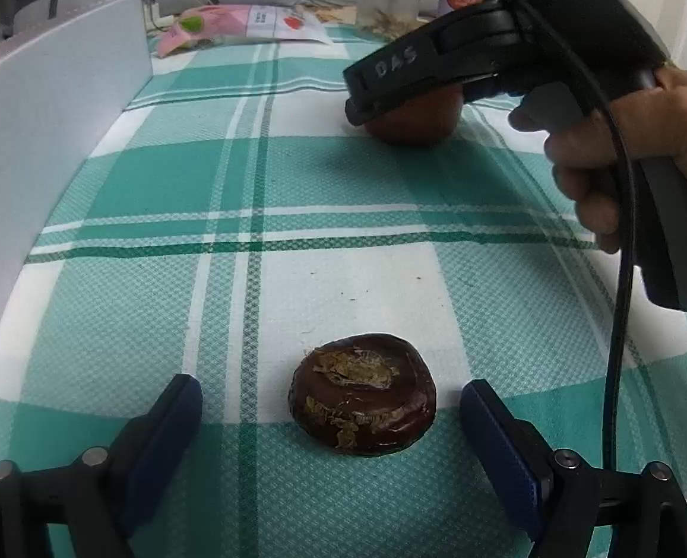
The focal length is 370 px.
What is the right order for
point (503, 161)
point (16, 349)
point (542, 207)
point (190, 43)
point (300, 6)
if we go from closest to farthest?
point (16, 349) → point (542, 207) → point (503, 161) → point (190, 43) → point (300, 6)

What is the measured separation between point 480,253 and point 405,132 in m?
0.091

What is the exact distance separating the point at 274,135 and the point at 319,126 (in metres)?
0.032

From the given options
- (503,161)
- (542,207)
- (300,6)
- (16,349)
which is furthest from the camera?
(300,6)

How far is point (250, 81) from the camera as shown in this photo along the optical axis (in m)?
0.286

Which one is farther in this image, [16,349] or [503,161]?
[503,161]

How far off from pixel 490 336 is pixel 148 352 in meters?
0.131

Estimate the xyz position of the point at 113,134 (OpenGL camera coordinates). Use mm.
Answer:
(-175, 112, -226)

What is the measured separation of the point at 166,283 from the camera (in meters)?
0.142

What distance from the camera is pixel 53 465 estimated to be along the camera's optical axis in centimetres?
8.6

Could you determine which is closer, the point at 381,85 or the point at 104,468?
the point at 104,468

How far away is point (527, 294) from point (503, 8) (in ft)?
0.397

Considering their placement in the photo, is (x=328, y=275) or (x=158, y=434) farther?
(x=328, y=275)

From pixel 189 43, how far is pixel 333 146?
0.311 metres

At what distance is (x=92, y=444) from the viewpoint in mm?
95

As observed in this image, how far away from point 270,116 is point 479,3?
0.570ft

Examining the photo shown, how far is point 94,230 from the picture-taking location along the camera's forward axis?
0.521 ft

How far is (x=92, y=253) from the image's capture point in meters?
0.149

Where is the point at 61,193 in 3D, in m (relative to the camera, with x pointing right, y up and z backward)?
(-0.178, 0.055, -0.177)

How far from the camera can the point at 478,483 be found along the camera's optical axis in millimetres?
99

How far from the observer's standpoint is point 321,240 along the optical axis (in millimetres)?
163

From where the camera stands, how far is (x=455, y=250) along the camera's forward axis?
0.538ft

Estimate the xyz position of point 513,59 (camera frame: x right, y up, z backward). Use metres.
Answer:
(0.063, 0.080, -0.107)
